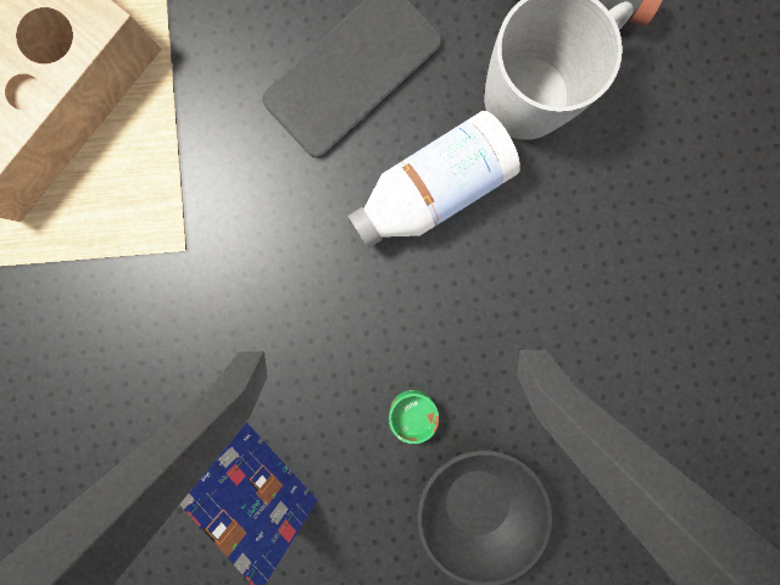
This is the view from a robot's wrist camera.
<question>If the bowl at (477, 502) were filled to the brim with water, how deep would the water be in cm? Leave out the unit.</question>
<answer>3.0</answer>
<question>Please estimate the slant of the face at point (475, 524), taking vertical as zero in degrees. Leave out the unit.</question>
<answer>90</answer>
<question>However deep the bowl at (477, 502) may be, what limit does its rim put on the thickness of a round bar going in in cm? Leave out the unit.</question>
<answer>9.7</answer>
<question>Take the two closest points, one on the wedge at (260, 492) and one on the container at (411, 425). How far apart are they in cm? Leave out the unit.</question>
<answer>8.8</answer>
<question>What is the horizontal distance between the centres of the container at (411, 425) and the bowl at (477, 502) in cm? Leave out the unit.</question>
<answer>9.0</answer>
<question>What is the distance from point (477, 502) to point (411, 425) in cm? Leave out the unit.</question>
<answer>8.3</answer>
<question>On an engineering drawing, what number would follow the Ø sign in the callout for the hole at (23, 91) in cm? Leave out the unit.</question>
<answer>2.7</answer>
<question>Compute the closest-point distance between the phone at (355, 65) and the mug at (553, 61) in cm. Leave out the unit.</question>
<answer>4.7</answer>
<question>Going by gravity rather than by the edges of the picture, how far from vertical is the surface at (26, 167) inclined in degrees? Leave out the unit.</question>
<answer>0</answer>
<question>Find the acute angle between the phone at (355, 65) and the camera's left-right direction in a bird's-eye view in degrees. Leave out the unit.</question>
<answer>43</answer>
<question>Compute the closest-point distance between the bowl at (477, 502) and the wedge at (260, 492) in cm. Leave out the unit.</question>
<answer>8.7</answer>
